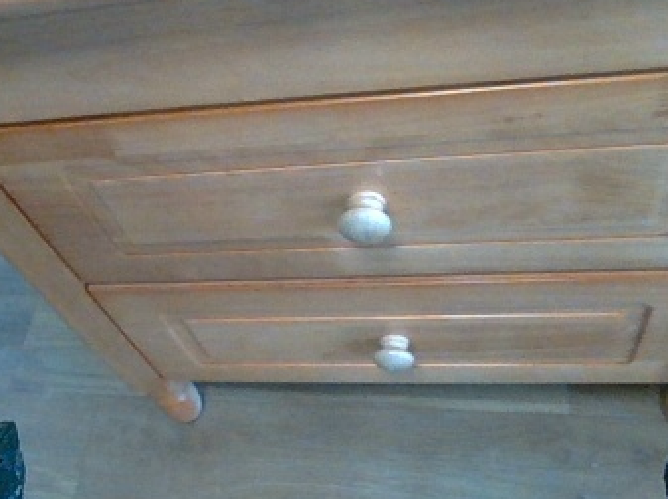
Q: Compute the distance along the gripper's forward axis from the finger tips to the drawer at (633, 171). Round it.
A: 24 centimeters
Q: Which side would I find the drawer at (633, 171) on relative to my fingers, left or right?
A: Right
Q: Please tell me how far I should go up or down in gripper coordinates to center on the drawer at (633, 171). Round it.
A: Down by 7 centimeters
